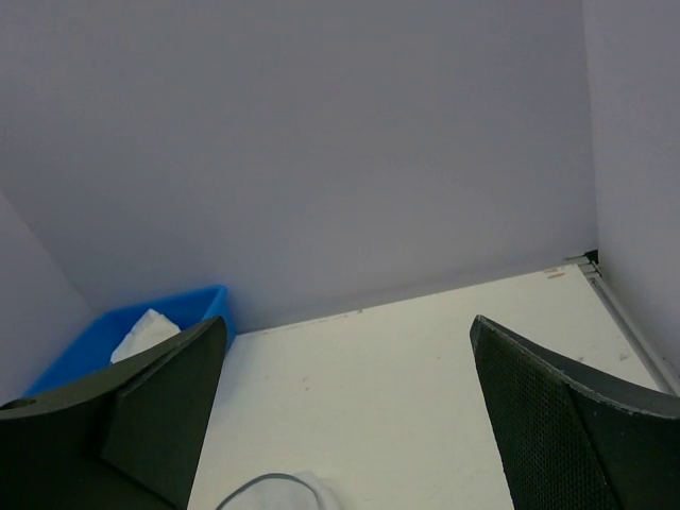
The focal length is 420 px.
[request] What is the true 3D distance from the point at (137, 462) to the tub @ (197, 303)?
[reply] Approximately 96 centimetres
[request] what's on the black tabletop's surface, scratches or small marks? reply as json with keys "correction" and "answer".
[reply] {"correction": "the tabletop is white, not black", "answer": "a few small marks"}
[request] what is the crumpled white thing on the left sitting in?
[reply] it's in a blue bin.
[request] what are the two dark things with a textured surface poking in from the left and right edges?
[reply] the gripper's fingers
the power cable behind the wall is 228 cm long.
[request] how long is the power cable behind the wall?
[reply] the power cable behind the wall is 228 cm long.
